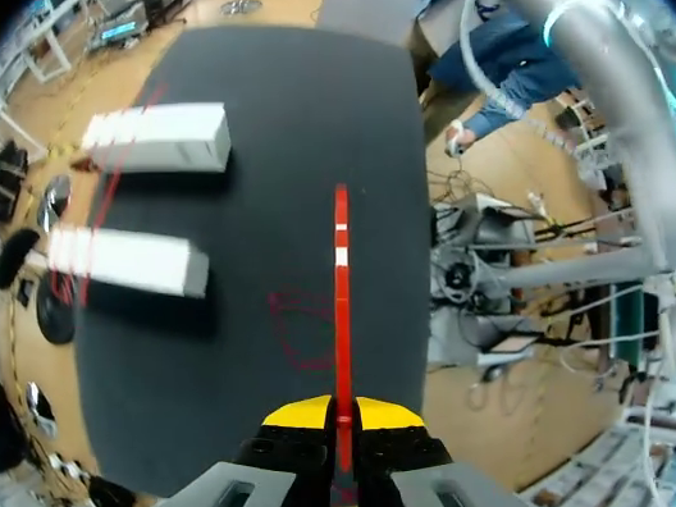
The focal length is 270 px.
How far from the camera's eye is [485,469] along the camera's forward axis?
1224 mm

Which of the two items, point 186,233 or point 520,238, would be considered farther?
point 520,238

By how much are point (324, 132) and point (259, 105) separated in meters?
0.151

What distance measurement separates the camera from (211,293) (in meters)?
0.398

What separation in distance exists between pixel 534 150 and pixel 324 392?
2.642m

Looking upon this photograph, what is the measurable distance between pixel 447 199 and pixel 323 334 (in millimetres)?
1321

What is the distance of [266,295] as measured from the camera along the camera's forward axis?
16.49 inches

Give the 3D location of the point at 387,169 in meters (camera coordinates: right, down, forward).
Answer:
(0.096, -0.168, 0.515)

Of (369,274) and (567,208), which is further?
(567,208)

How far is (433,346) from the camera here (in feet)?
3.787

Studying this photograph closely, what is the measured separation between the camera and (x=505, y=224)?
1.125 m

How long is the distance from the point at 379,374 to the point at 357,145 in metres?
0.434

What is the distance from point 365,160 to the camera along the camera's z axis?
50.8cm

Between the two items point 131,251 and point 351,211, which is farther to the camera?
point 351,211

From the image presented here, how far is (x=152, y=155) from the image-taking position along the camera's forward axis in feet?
1.186

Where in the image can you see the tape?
(343, 337)

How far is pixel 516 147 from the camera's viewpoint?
1.799m

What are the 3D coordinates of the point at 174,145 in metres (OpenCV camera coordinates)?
(-0.253, -0.175, 0.343)

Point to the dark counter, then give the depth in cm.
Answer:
(264, 119), 47.9 cm
